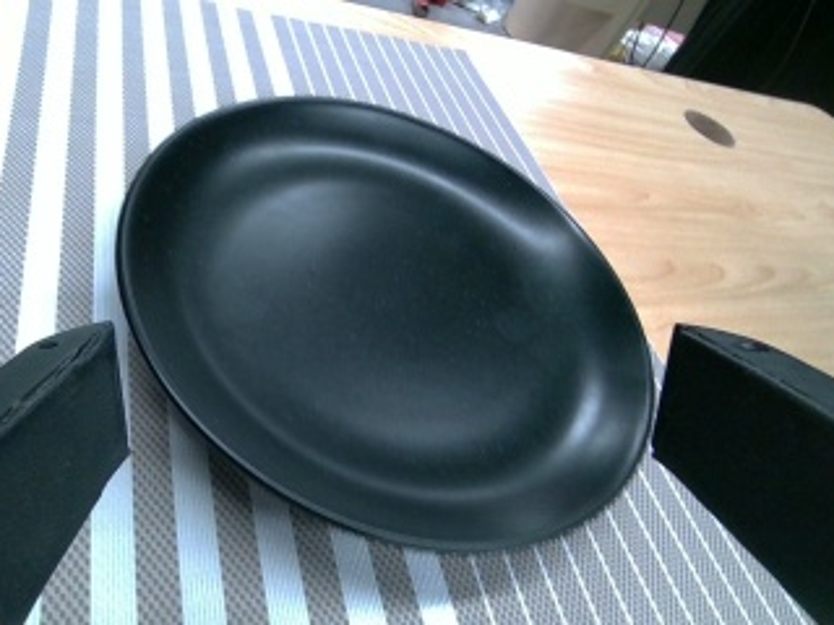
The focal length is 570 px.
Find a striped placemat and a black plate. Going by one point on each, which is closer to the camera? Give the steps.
Striped placemat: at (194, 553), depth ≈ 15.9 cm
Black plate: at (387, 329), depth ≈ 22.7 cm
Depths: 15.9 < 22.7
Closer to the camera: striped placemat
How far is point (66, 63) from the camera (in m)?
0.269
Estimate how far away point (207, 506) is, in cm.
16.8
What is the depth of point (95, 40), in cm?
28.7
